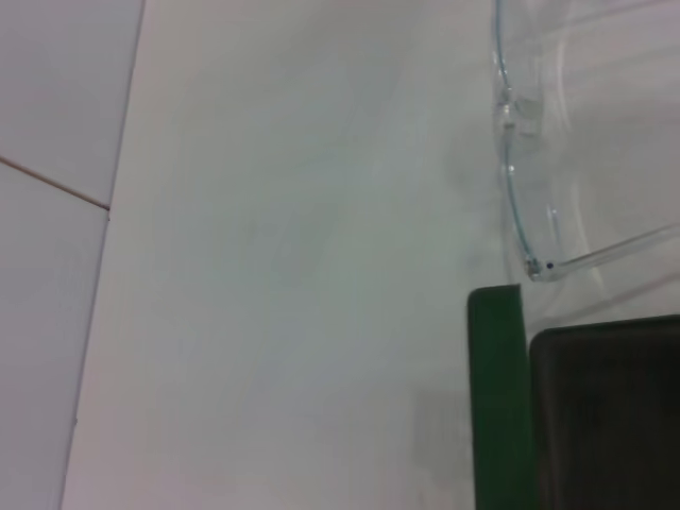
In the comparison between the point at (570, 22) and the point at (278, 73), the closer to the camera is the point at (570, 22).
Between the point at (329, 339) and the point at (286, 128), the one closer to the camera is the point at (329, 339).
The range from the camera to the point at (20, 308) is 371 mm.
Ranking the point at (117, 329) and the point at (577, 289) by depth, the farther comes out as the point at (117, 329).
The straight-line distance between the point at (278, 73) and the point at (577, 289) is 239 mm.
